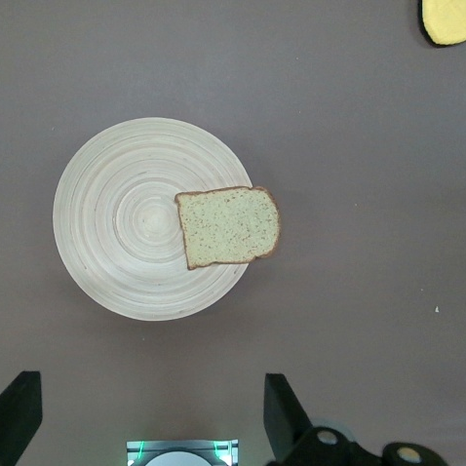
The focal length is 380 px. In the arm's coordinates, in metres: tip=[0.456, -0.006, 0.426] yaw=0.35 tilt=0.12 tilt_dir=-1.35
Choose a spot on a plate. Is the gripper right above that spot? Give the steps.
Plate: pixel (118, 233)
Spot straight below the gripper: (175, 223)
Offset right in the picture ≈ -0.088 m
Offset up in the picture ≈ -0.014 m
Picture right, in the arm's axes = (cos(yaw), sin(yaw)) = (cos(0.35), sin(0.35)) = (0.939, 0.343)
Picture up, in the arm's axes = (-sin(yaw), cos(yaw)) = (-0.343, 0.939)
Move = offset right * picture right + offset up * picture up = -0.088 * (0.939, 0.343) + (-0.014) * (-0.343, 0.939) = (-0.078, -0.043) m
Target = tip + move = (0.456, -0.006) + (-0.078, -0.043) = (0.378, -0.049) m
Distance to move = sqrt((-0.078)^2 + (-0.043)^2) = 0.089 m
Lined up (within 0.02 m)? 0.089 >= 0.02, so no
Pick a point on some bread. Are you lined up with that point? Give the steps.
Bread: pixel (230, 224)
Spot straight below the gripper: (175, 223)
Offset right in the picture ≈ 0.079 m
Offset up in the picture ≈ 0.003 m
Picture right, in the arm's axes = (cos(yaw), sin(yaw)) = (cos(0.35), sin(0.35)) = (0.939, 0.343)
Picture up, in the arm's axes = (-sin(yaw), cos(yaw)) = (-0.343, 0.939)
Move = offset right * picture right + offset up * picture up = 0.079 * (0.939, 0.343) + 0.003 * (-0.343, 0.939) = (0.073, 0.030) m
Target = tip + move = (0.456, -0.006) + (0.073, 0.030) = (0.529, 0.024) m
Distance to move = sqrt(0.073^2 + 0.030^2) = 0.079 m
Lined up (within 0.02 m)? 0.079 >= 0.02, so no
